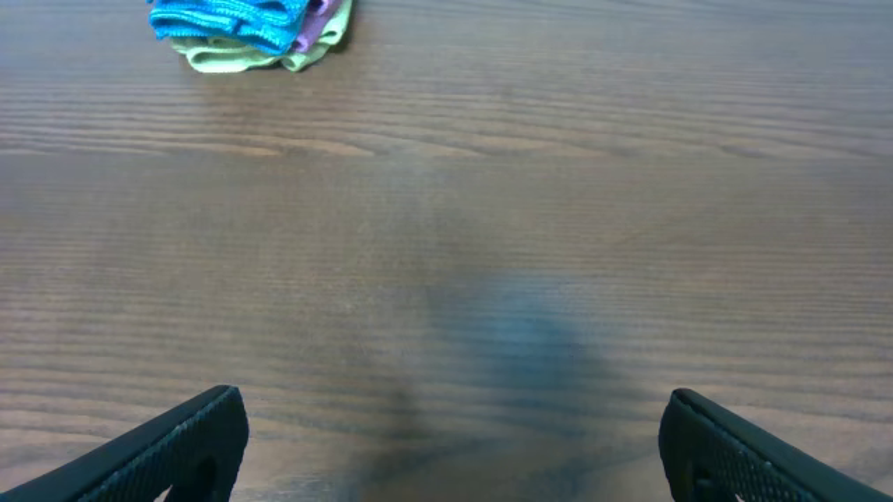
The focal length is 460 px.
> Need to know: does aligning with the cloth at pixel (256, 21) require a leftward move of the jaws?
Yes.
